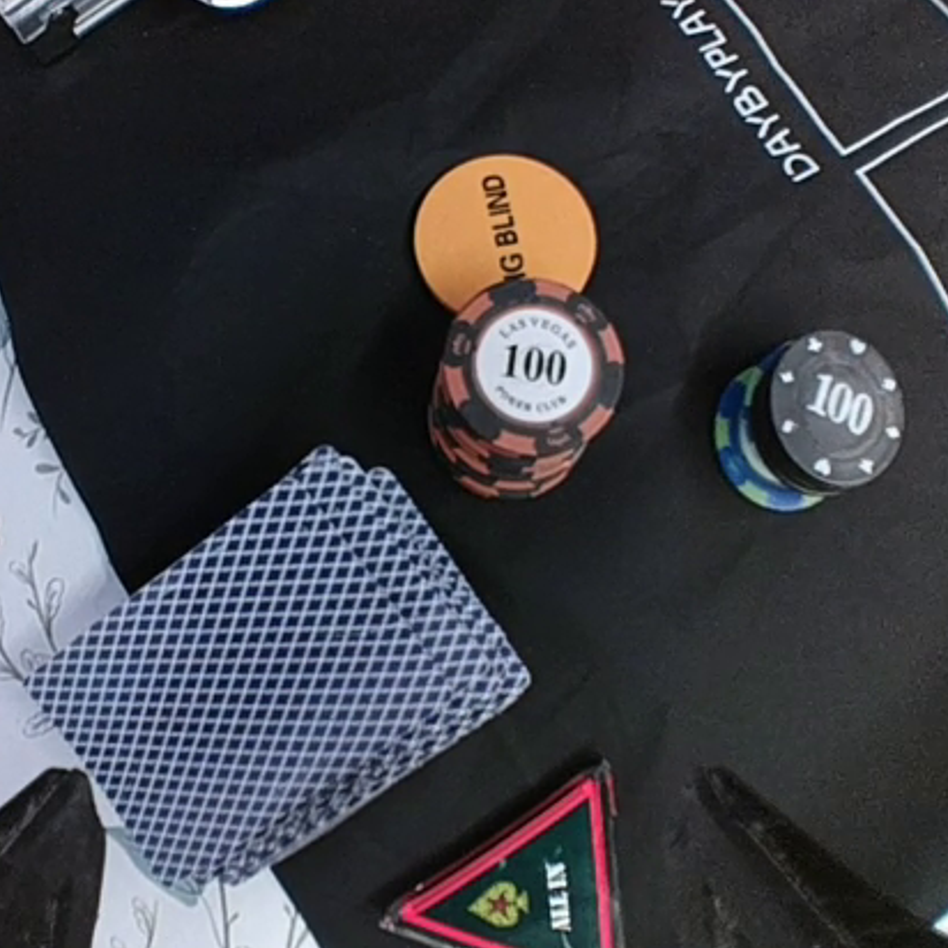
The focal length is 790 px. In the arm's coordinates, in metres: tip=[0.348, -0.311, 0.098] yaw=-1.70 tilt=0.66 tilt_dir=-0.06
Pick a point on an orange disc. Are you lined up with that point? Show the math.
Orange disc: at (505, 226)
Going straight down, the gripper lands at: (402, 729)
Offset right in the image ≈ 0.027 m
Offset up in the image ≈ 0.124 m
Image right, in the arm's axes = (cos(yaw), sin(yaw)) = (cos(-1.70), sin(-1.70)) = (-0.129, -0.992)
Image up, in the arm's axes = (-sin(yaw), cos(yaw)) = (0.992, -0.129)
Move = offset right * image right + offset up * image up = 0.027 * (-0.129, -0.992) + 0.124 * (0.992, -0.129) = (0.120, -0.043) m
New position = tip + move = (0.348, -0.311) + (0.120, -0.043) = (0.468, -0.354) m
Length of the move = sqrt(0.120^2 + (-0.043)^2) = 0.127 m
Lined up (within 0.02 m)? 0.127 >= 0.02, so no
